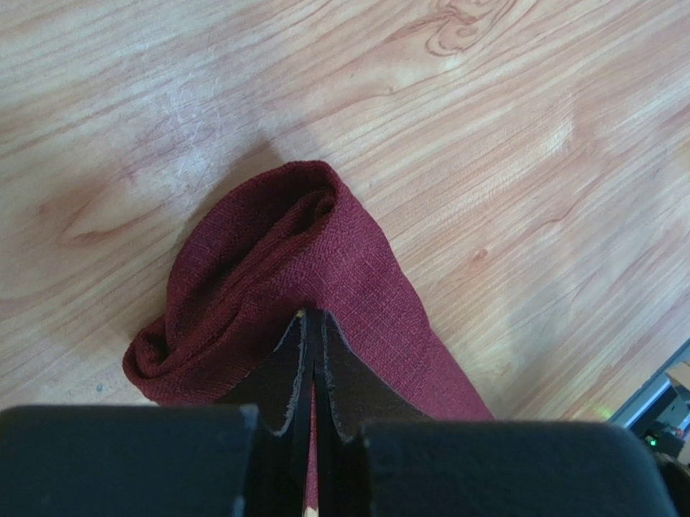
Find the distance between pixel (72, 252) and the camera. Use centimetres. Format: JSON
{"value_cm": 11.7}

From where this photo was taken, how far away is pixel (590, 282)? Use centimetres. Format: JSON
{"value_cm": 29.4}

Can you measure pixel (676, 418) to pixel (590, 282)? Use centimetres. Format: JSON
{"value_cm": 28.4}

If you measured from the camera, would pixel (180, 273) or pixel (676, 418) be closer? Format: JSON
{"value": "pixel (180, 273)"}

Could you tell me how far apart pixel (394, 145) and pixel (180, 273) really are? Use centimetres. Format: JSON
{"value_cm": 8.5}

What's the additional depth of pixel (442, 303) compared with pixel (102, 80)? Use centimetres. Format: JSON
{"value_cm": 10.8}

What's the camera's distance to pixel (394, 145)? Use centimetres. Format: JSON
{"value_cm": 16.6}

